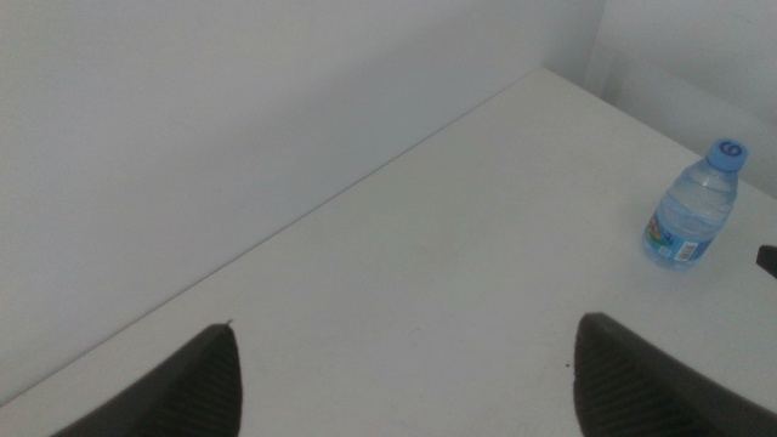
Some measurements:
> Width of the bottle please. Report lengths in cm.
roughly 6.0 centimetres
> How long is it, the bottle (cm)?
roughly 15.2 centimetres
